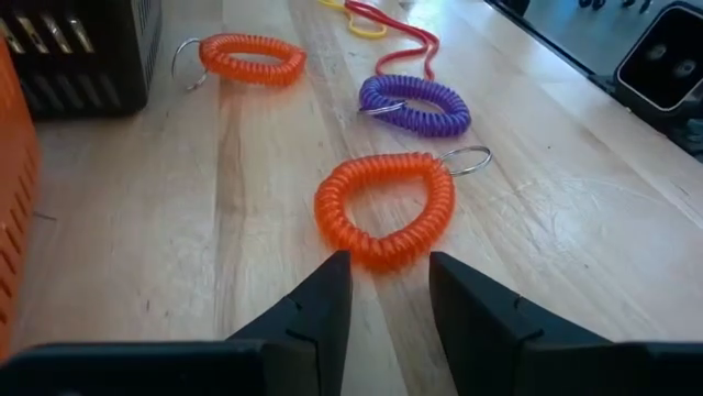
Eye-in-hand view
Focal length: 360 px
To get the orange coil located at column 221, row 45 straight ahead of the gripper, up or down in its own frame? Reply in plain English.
To aim directly at the orange coil located at column 221, row 45, the end effector must shift, in its own frame, up.
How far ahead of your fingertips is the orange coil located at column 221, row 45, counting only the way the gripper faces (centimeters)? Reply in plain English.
The remaining forward travel before the fingers are even with the orange coil located at column 221, row 45 is 10 cm.
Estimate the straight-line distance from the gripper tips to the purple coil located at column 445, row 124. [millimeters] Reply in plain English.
The separation between the fingertips and the purple coil located at column 445, row 124 measures 84 mm.
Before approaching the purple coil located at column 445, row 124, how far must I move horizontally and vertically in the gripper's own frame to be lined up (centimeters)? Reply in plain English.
Aligning the claw with the purple coil located at column 445, row 124 in the gripper's own frame takes 3 cm right and 3 cm up.
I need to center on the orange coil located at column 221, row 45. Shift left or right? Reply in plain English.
To reach the orange coil located at column 221, row 45, the hand has to go left.
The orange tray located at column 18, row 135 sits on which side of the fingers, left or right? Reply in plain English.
To line up with the orange tray located at column 18, row 135, the gripper must shift left.
